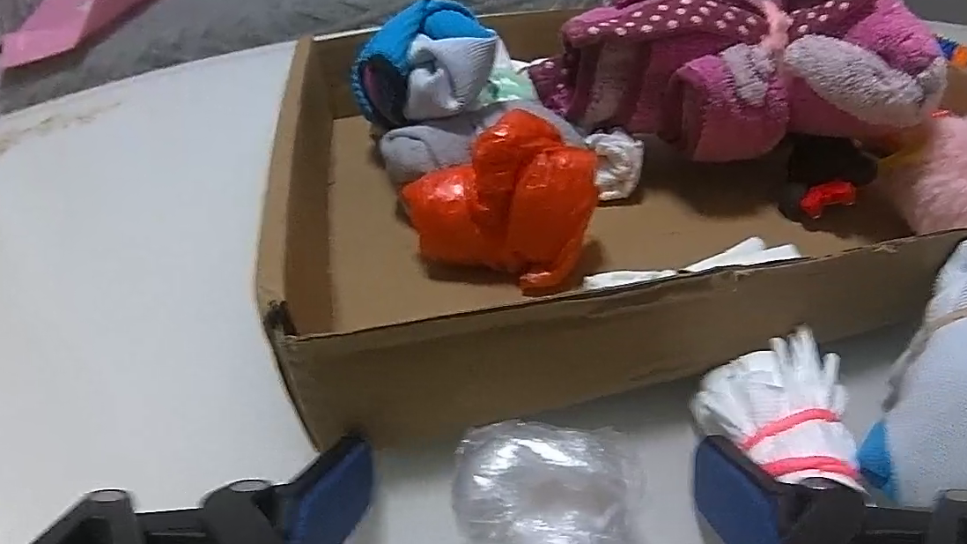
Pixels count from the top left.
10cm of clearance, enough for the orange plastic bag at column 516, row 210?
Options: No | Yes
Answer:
Yes
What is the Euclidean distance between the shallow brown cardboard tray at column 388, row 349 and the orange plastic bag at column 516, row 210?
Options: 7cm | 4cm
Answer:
7cm
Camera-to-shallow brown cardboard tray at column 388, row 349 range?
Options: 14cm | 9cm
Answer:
14cm
